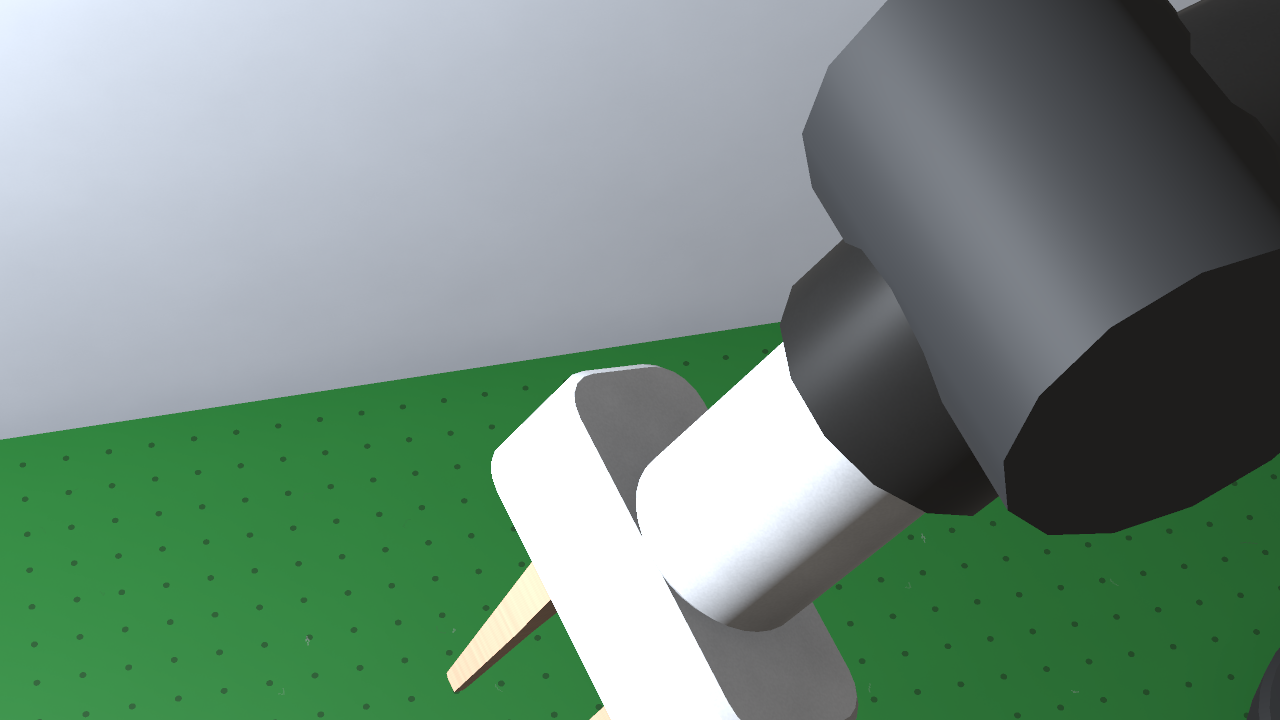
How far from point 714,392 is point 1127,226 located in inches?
27.61

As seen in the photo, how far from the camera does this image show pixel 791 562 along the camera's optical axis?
0.617 m

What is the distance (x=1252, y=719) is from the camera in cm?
107.4

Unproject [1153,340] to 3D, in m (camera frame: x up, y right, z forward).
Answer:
(0.004, 0.111, 0.510)

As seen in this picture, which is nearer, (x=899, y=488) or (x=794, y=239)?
(x=899, y=488)

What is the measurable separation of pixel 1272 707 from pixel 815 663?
1.549ft

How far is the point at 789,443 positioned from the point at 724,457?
0.077ft

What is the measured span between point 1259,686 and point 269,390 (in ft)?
1.649

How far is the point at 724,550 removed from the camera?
0.621m

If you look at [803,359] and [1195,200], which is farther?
[803,359]

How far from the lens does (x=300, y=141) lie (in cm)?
105.7

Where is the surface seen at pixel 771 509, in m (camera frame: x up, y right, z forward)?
(-0.039, 0.034, 0.609)

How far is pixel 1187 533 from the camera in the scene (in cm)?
115.8

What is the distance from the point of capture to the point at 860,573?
1.139 meters

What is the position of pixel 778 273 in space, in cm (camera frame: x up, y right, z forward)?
(4.4, 7.1, 120.3)

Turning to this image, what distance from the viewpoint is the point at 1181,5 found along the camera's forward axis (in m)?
1.110

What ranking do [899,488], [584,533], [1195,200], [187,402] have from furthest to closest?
[187,402] → [584,533] → [899,488] → [1195,200]

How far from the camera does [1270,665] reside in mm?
1076

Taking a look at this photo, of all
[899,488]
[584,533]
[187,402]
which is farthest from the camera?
[187,402]

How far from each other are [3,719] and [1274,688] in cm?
57.9

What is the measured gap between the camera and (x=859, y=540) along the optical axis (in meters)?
0.612

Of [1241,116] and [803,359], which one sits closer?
[1241,116]

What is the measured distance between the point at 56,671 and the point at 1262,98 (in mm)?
721
